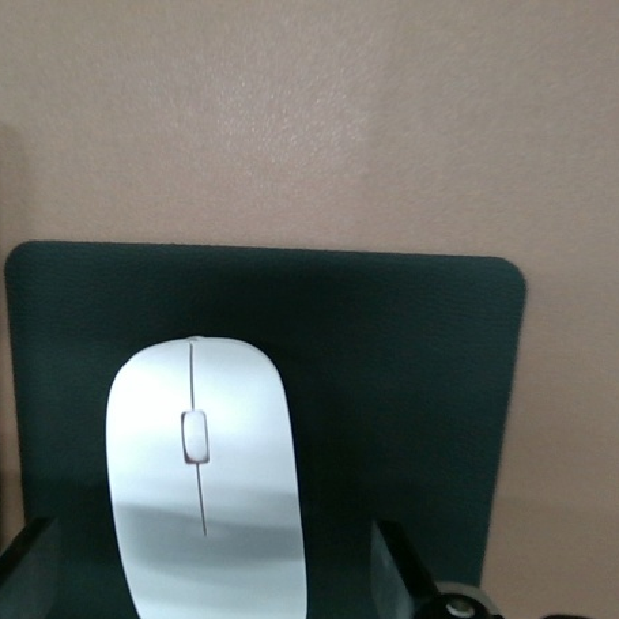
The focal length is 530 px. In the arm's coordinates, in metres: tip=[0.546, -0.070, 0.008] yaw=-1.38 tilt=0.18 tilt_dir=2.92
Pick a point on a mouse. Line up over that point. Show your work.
Mouse: pixel (202, 470)
Where the gripper would land: (217, 531)
Error right in the picture ~ -0.002 m
Error up in the picture ~ 0.026 m
Picture right, in the arm's axes = (cos(yaw), sin(yaw)) = (cos(-1.38), sin(-1.38)) = (0.190, -0.982)
Picture up, in the arm's axes = (-sin(yaw), cos(yaw)) = (0.982, 0.190)
Move = error right * picture right + error up * picture up = -0.002 * (0.190, -0.982) + 0.026 * (0.982, 0.190) = (0.025, 0.007) m
Target = tip + move = (0.546, -0.070) + (0.025, 0.007) = (0.571, -0.063) m
Length of the move = sqrt(0.025**2 + 0.007**2) = 0.026 m
Lined up before moving (within 0.02 m)? 0.026 >= 0.02, so no
